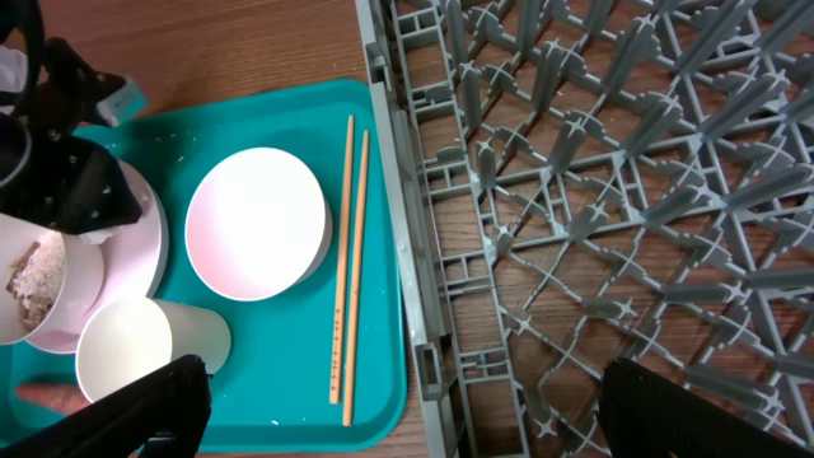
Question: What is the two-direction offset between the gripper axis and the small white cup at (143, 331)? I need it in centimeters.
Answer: Left 18.1 cm and down 11.2 cm.

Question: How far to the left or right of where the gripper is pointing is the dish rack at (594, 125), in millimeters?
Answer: Right 136 mm.

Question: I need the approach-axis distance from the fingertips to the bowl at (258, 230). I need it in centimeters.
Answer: 25.1 cm.

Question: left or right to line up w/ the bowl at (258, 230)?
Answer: Left.

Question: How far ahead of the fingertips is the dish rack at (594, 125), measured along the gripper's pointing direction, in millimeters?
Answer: 229 mm.

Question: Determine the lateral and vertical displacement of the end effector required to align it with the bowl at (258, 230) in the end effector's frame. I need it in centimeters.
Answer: Left 12.7 cm and down 8.0 cm.

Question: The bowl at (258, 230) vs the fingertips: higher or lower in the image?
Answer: Higher.

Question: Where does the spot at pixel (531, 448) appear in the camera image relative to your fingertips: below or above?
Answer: Below.

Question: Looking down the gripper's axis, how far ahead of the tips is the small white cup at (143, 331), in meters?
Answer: 0.155 m.

